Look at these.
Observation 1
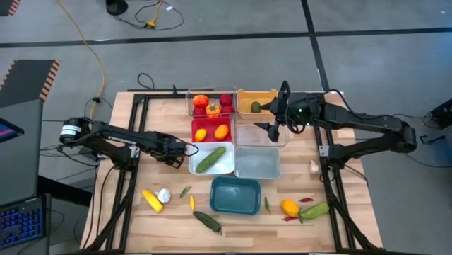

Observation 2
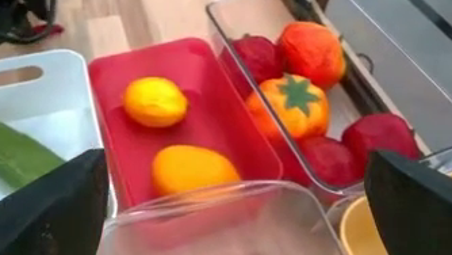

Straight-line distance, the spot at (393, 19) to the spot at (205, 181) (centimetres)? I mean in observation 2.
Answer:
Best guess: 189.0 centimetres.
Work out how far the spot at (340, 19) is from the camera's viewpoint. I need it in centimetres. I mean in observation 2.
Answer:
About 49.3 centimetres.
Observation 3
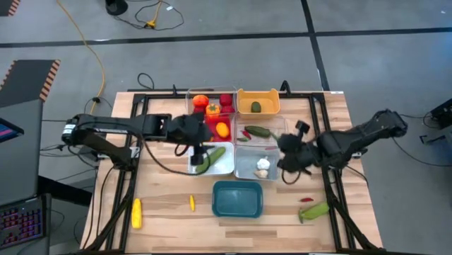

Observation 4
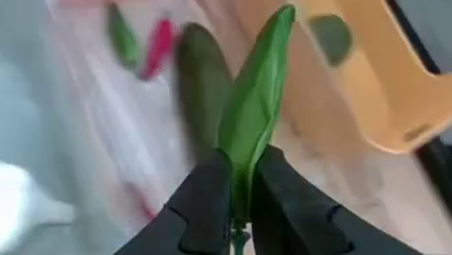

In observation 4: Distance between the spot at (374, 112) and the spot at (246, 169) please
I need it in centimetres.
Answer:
That's roughly 36.5 centimetres.
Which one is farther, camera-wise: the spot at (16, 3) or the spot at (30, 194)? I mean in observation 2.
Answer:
The spot at (16, 3) lies farther out.
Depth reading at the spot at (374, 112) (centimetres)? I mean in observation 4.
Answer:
About 43.3 centimetres from the camera.
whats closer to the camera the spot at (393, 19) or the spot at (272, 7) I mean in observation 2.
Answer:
That's the spot at (272, 7).
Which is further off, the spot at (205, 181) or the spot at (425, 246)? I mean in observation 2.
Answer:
Looks like the spot at (205, 181).
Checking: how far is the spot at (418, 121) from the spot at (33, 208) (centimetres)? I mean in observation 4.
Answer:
Roughly 31.7 centimetres.
